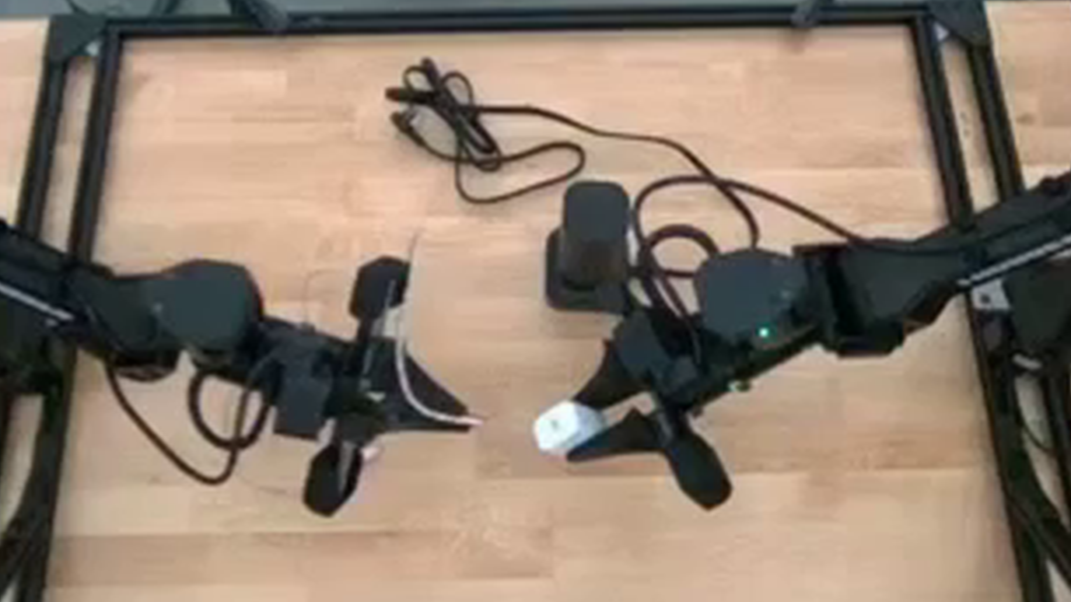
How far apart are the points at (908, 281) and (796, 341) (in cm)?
9.0
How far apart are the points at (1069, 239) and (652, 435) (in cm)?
31.1
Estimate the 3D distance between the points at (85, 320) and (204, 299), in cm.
10.3
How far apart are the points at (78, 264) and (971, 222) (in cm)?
61.3
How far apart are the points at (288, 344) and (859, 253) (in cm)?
40.4
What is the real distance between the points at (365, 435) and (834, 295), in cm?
35.0
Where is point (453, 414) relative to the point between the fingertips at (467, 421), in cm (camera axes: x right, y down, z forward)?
-1.0, -0.6, -0.5
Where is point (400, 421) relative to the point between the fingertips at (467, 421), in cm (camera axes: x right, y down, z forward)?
-4.8, -0.1, -0.4
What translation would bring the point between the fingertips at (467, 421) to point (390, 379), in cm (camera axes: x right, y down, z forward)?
-5.4, -3.2, -1.2
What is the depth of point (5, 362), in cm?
90.0
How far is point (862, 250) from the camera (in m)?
0.793
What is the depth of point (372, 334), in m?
0.808
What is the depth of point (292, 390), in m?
0.739
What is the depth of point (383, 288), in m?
0.777
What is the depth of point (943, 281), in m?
0.754
